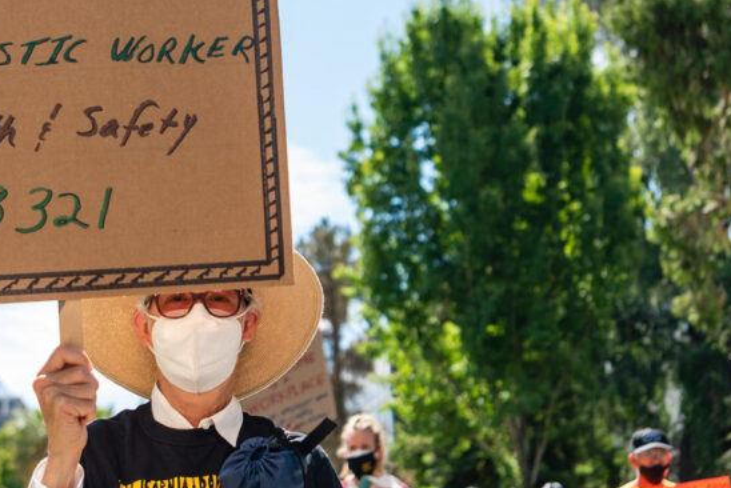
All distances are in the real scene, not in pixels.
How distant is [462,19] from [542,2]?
8.28 metres

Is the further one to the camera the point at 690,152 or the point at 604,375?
the point at 604,375

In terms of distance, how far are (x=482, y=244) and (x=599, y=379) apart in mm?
6771

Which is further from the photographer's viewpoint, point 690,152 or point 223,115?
point 690,152

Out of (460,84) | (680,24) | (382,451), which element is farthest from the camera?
(460,84)

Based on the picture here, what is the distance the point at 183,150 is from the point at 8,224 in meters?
0.38

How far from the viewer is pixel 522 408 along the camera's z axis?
28707 millimetres

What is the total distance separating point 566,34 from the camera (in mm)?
30768

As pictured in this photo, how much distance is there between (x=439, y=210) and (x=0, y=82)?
26968 millimetres

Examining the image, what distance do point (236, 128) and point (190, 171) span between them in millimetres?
137

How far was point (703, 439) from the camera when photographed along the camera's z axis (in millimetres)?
33887

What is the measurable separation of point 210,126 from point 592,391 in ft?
94.3

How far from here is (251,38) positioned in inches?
110

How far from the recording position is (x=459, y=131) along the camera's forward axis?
1135 inches

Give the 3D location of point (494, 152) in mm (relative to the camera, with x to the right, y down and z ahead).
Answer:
(2869, -2036, 28747)

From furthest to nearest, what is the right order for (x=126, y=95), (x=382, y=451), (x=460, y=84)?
1. (x=460, y=84)
2. (x=382, y=451)
3. (x=126, y=95)

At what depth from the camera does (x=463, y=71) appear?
2987 centimetres

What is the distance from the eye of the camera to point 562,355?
97.1 feet

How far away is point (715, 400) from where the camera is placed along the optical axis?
33.9 m

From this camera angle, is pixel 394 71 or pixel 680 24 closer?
pixel 680 24

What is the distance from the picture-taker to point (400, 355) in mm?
31795

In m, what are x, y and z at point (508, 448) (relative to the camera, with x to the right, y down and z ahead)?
(3.44, 4.89, 31.22)

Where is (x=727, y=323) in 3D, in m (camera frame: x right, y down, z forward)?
(9.17, 2.01, 32.68)
